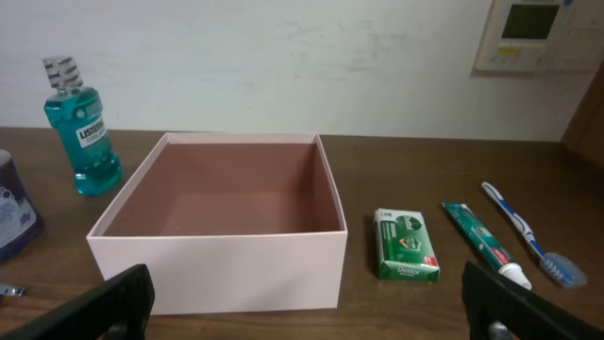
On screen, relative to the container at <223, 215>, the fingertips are lower.
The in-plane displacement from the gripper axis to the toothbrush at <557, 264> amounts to 26.6 cm right and 15.0 cm down.
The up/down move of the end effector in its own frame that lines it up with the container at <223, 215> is 14.6 cm down.
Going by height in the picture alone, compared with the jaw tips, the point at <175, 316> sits lower.
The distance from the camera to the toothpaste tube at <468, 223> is 36.8 cm.
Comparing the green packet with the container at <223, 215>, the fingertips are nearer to the green packet.
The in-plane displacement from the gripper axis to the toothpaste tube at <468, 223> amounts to 20.3 cm right and 14.2 cm down.
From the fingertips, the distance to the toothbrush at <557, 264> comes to 35.2 cm.
